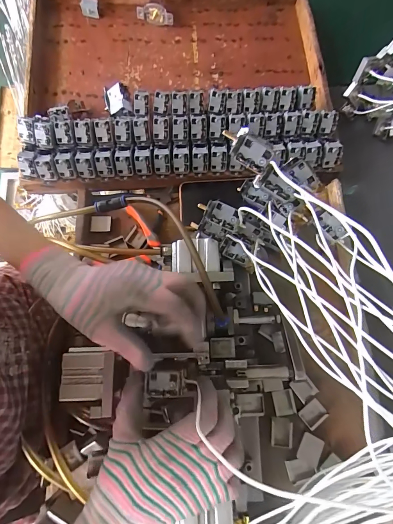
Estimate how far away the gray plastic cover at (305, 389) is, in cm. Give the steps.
Opposite edges: (291, 381), (307, 402)
Real span ≈ 3.5 cm
Span in the image = √((307 - 291)² + (402 - 381)²) = 26 px
Focal length ≈ 310 px
Depth = focal length × real span / span in the image = 310 × 3.5 / 26 = 41.7 cm
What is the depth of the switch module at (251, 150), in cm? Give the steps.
Opposite edges: (223, 131), (267, 166)
Real span ≈ 5.1 cm
Span in the image = √((267 - 223)² + (166 - 131)²) = 56 px
Depth = focal length × real span / span in the image = 310 × 5.1 / 56 = 28.2 cm
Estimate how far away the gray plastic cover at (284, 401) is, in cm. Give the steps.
Opposite edges: (281, 390), (287, 416)
Real span ≈ 3.5 cm
Span in the image = √((287 - 281)² + (416 - 390)²) = 27 px
Depth = focal length × real span / span in the image = 310 × 3.5 / 27 = 40.2 cm
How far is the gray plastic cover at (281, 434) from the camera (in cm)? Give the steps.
Opposite edges: (282, 417), (282, 448)
Real span ≈ 3.9 cm
Span in the image = 448 - 417 = 31 px
Depth = focal length × real span / span in the image = 310 × 3.9 / 31 = 39.0 cm
